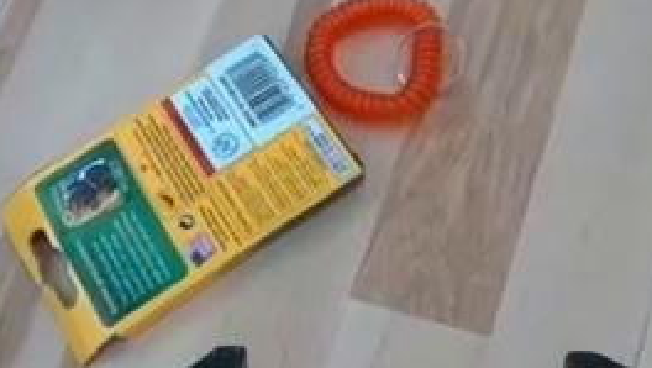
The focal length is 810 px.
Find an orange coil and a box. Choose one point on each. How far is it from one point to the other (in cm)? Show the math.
Orange coil: at (371, 11), depth ≈ 29.2 cm
Box: at (218, 166), depth ≈ 27.3 cm
Difference across the image ≈ 7.9 cm
Depth difference = 29.2 − 27.3 = 1.9 cm
Straight-line distance = √(difference across the image² + depth difference²) = √(7.9² + 1.9²) = 8.1 cm
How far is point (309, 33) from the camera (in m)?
0.294
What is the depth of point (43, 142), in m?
0.303
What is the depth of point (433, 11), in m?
0.288
